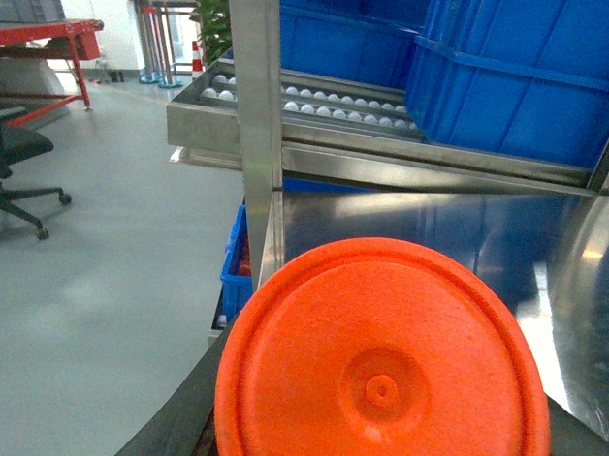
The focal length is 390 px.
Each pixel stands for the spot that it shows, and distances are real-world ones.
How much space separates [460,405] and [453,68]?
73.1cm

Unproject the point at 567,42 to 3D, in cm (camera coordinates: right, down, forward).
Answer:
(43.5, -30.9, 64.1)

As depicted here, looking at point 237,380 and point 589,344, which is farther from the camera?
point 589,344

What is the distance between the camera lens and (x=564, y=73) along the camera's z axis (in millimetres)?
657

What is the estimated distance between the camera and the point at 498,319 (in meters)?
0.064

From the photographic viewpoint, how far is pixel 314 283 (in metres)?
0.065

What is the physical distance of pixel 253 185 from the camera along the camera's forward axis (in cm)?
66.2

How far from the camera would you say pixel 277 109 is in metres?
0.604

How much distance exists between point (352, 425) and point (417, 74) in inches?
37.40

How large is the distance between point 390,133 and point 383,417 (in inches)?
33.66

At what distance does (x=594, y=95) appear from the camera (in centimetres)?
67.7

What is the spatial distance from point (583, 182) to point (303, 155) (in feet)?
1.731

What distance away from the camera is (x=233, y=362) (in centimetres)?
6.4

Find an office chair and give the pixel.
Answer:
(19, 146)

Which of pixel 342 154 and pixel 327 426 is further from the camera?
pixel 342 154

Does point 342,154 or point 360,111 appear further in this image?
point 360,111

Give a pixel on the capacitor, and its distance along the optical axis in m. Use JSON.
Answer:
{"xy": [381, 356], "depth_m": 0.063}

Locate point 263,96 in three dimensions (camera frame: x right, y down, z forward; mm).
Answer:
(-62, -196, 584)

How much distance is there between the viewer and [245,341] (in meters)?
0.065
